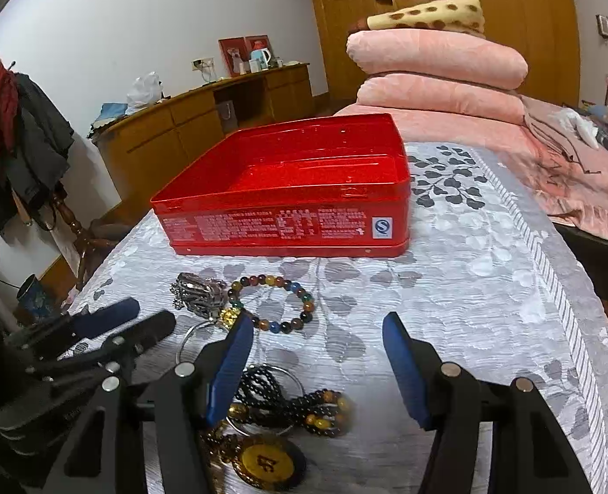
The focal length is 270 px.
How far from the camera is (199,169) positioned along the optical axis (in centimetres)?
31.8

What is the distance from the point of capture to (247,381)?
0.477 ft

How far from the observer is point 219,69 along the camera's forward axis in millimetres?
2023

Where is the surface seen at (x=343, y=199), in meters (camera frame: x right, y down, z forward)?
(0.028, -0.034, 0.189)

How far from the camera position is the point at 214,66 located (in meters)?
1.969

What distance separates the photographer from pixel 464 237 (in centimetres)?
21.2

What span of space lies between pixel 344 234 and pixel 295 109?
2586 mm

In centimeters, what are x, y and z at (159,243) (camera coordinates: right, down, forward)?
(-18.2, -0.5, 30.2)

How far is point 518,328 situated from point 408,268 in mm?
100

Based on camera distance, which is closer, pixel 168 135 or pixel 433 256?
pixel 433 256

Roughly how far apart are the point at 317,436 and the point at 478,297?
0.474 ft

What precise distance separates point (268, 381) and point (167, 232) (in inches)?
7.43

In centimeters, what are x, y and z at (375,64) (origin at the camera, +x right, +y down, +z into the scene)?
(24.3, -65.4, 76.8)

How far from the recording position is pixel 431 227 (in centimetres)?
23.0

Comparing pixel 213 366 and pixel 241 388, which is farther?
pixel 241 388

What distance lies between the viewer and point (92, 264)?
48.57 inches

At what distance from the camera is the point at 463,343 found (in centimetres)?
14.0

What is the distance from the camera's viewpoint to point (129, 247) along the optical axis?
1.028 feet

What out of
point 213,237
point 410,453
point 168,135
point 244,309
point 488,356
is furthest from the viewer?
point 168,135

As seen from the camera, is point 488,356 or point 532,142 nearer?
point 488,356

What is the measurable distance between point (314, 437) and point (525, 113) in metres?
1.046

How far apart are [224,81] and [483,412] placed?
7.014ft

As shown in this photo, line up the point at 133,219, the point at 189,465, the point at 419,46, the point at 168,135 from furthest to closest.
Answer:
the point at 133,219 > the point at 168,135 > the point at 419,46 > the point at 189,465
